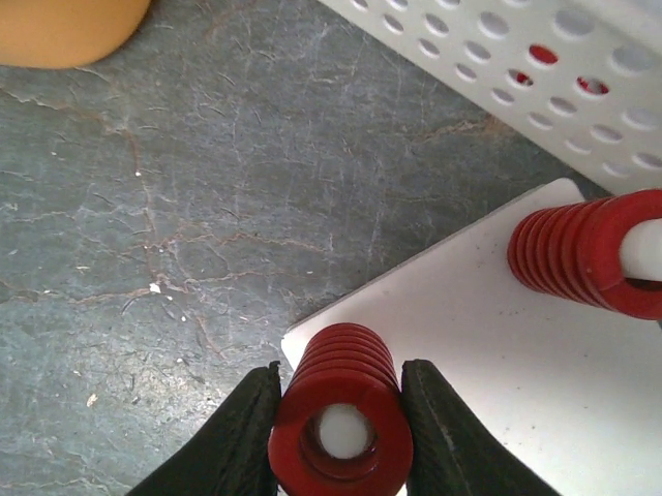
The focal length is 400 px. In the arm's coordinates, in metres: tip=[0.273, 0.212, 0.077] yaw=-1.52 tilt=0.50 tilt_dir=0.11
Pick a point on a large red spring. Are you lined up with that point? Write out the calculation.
Large red spring: at (345, 367)
Going straight down, the gripper lands at: (331, 384)
Error right in the image: about 0.003 m
Error up in the image: about 0.005 m
Image right, in the arm's axes = (cos(yaw), sin(yaw)) = (cos(-1.52), sin(-1.52)) = (0.051, -0.999)
Image up, in the arm's axes = (-sin(yaw), cos(yaw)) = (0.999, 0.051)
Move = error right * image right + error up * image up = 0.003 * (0.051, -0.999) + 0.005 * (0.999, 0.051) = (0.005, -0.003) m
New position = tip + move = (0.273, 0.212) + (0.005, -0.003) = (0.278, 0.209) m
Length of the move = sqrt(0.005^2 + (-0.003)^2) = 0.006 m
Lined up (within 0.02 m)? 0.006 < 0.02, so yes
